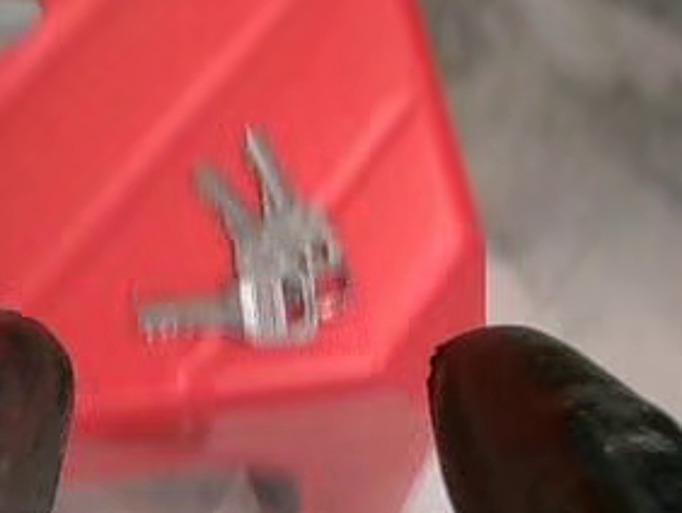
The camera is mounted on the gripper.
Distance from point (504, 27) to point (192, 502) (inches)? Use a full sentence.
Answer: The actual distance between point (192, 502) and point (504, 27) is close to 19.9 inches.
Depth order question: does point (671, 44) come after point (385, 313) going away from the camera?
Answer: yes
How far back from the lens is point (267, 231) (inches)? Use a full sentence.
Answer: From the viewpoint of this photo, point (267, 231) is 11.1 inches away.
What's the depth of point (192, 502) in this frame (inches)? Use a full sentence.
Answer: Along the camera's viewing axis, point (192, 502) is 27.1 inches out.
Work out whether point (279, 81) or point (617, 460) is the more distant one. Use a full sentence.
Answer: In this photo, of point (279, 81) and point (617, 460), the more distant one is point (279, 81).
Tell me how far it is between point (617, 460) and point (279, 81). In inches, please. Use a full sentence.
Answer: Taking depth into account, point (617, 460) and point (279, 81) are 9.5 inches apart.
